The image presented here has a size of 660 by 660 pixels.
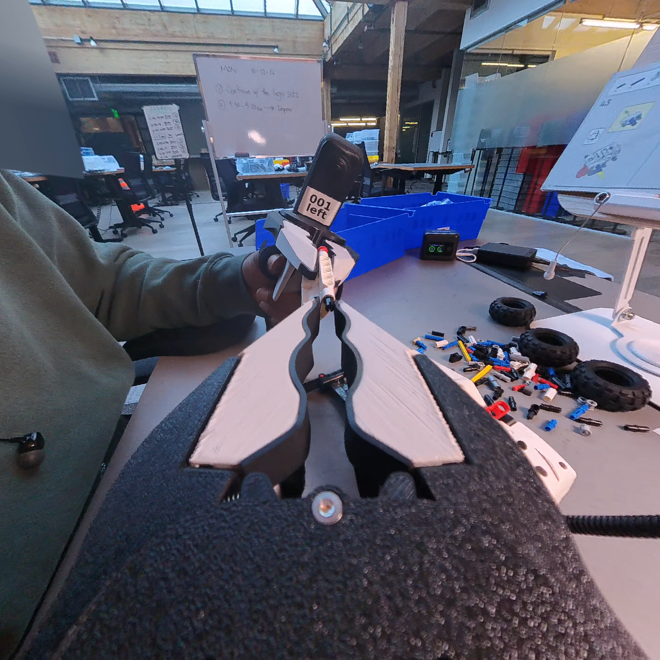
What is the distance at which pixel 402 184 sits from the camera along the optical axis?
11.913ft

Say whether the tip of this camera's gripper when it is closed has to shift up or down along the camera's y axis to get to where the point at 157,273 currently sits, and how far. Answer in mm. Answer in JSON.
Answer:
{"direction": "up", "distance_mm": 59}

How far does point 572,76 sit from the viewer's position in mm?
3398

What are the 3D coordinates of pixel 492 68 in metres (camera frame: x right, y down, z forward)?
(2.651, -4.272, 4.519)

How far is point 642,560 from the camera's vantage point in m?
0.165

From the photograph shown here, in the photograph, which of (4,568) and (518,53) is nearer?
(4,568)

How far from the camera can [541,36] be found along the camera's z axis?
3.756 m

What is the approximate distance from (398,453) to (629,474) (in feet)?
0.871

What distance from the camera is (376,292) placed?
1.653 feet

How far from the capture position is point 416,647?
0.037 metres

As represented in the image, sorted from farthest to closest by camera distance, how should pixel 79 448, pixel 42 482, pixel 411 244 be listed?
pixel 411 244
pixel 79 448
pixel 42 482

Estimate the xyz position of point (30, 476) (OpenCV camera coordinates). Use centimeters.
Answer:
(-18.7, 9.2, 17.3)

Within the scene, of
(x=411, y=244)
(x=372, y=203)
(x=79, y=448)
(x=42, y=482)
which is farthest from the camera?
(x=372, y=203)

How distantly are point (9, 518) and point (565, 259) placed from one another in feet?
3.056

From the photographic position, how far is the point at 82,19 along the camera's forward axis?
4904 mm

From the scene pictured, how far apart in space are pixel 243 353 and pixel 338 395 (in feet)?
0.635

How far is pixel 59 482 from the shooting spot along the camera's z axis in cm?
18.7

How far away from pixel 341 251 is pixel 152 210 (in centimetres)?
557.4

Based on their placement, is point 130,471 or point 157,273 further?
point 157,273

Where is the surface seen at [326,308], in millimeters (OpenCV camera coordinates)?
(-2, -11, 147)

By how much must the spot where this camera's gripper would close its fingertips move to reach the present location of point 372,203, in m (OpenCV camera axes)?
(0.123, -0.356, 0.659)

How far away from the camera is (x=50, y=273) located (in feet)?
0.833

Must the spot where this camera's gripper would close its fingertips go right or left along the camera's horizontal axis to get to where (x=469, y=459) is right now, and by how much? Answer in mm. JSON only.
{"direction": "right", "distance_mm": 32}

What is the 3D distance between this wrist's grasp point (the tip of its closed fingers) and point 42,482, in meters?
0.217

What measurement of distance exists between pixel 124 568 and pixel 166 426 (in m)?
0.031

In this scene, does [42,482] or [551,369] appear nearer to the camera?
[42,482]

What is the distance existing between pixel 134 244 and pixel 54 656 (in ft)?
14.702
